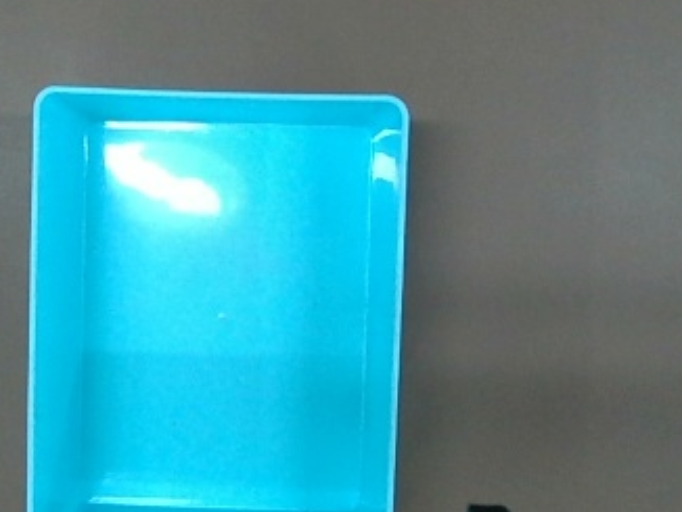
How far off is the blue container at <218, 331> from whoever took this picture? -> ~624 mm.
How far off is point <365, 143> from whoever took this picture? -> ~625 mm.
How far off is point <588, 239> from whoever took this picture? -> ~644 mm.
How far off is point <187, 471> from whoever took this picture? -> ~628 mm.
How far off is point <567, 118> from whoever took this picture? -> ~638 mm.
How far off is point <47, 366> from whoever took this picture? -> ~540 mm.
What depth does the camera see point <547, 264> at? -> ~642 mm.
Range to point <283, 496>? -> ~635 mm.
